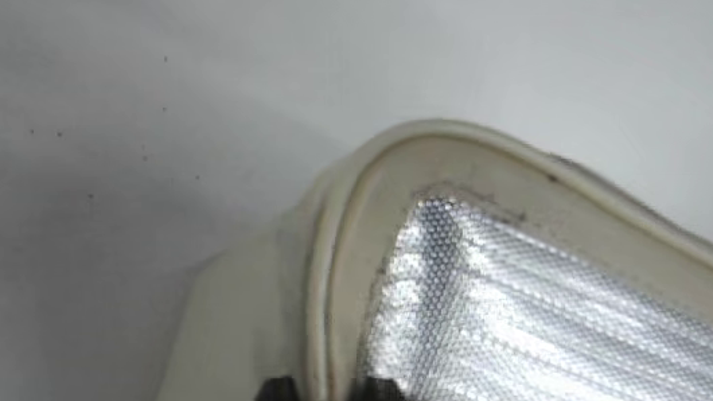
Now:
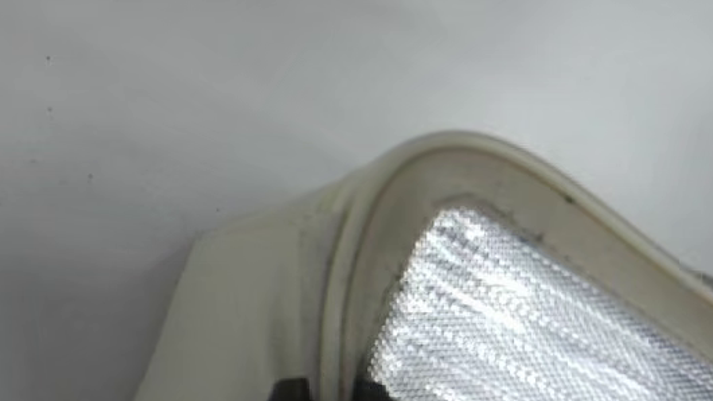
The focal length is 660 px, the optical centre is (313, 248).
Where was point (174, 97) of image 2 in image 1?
[288, 93]
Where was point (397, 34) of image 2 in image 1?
[501, 52]
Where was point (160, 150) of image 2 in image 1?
[272, 143]
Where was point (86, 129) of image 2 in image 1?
[203, 116]
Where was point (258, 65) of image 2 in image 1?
[370, 69]
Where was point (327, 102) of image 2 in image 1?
[432, 113]
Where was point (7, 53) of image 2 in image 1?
[133, 32]
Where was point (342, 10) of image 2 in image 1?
[451, 23]
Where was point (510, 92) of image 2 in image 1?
[602, 119]
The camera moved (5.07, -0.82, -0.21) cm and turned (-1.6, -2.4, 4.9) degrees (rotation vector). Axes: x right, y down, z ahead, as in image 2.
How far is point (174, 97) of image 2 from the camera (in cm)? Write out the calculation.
In image 1: (288, 93)
Lens distortion: small
Corrected for the turn = (288, 93) rotated by (1.6, 2.4, -4.9) degrees = (302, 75)
Disparity in x = 302 - 174 = 128 px
Pixels from centre = 302 - 313 = -11 px
Depth = (focal length * move right - pixels from centre * move ahead) / disparity = (660 * 5.07 - (-11) * (-0.21)) / 128 = (3346.2 - 2.31) / 128 = 3343.89 / 128 = 26.1 cm
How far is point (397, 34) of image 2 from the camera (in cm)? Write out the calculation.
In image 1: (501, 52)
Lens distortion: small
Corrected for the turn = (501, 52) rotated by (1.6, 2.4, -4.9) degrees = (514, 12)
Disparity in x = 514 - 397 = 117 px
Pixels from centre = 514 - 313 = 201 px
Depth = (focal length * move right - pixels from centre * move ahead) / disparity = (660 * 5.07 - 201 * (-0.21)) / 117 = (3346.2 - (-42.21)) / 117 = 3388.41 / 117 = 29.0 cm
